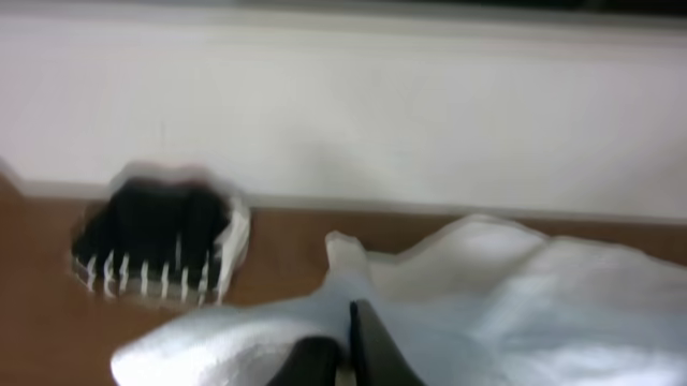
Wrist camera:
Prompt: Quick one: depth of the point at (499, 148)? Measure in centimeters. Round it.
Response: Looks like 60 cm.

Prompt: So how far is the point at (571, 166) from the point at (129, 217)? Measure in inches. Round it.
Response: It's about 30 in.

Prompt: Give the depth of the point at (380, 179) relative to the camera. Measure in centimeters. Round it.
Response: The point at (380, 179) sits about 67 cm away.

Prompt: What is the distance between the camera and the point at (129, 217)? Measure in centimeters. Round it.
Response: It's roughly 53 cm from the lens.

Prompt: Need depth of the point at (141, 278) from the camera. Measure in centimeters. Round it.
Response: I'd say 52 cm.

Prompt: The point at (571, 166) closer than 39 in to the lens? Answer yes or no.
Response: yes

